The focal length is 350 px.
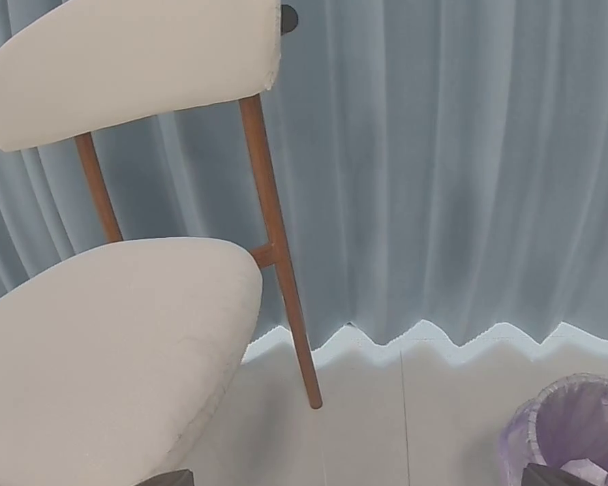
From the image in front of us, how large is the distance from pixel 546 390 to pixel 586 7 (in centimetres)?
67.0

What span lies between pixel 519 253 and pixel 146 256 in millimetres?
764

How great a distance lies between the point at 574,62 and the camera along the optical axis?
1.717 feet

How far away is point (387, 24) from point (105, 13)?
16.31 inches

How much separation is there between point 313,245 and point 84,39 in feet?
1.78

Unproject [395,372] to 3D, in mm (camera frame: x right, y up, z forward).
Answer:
(214, -303, 777)

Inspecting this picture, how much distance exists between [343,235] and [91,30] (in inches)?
23.59

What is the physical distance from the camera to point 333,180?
0.74 m

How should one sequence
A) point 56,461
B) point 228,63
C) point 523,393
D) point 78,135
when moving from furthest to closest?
point 523,393 > point 78,135 > point 228,63 > point 56,461

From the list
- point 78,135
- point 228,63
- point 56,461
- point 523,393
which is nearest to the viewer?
point 56,461

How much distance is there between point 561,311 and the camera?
2.438ft

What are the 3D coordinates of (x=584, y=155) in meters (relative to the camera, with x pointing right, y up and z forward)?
(0.534, 0.191, 0.560)

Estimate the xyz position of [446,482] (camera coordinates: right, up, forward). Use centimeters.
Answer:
(25.0, -42.5, 50.8)

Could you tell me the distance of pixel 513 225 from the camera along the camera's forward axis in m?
0.69

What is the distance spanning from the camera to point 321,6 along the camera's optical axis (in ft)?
1.95

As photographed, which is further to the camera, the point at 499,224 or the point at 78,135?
the point at 499,224

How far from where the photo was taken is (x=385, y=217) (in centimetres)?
67.3

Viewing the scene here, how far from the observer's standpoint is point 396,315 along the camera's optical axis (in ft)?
2.60

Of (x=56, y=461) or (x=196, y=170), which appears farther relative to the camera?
(x=196, y=170)

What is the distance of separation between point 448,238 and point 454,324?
0.21m

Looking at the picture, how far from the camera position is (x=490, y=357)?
0.77 metres

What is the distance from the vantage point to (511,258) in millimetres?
746

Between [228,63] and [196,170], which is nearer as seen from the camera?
[228,63]
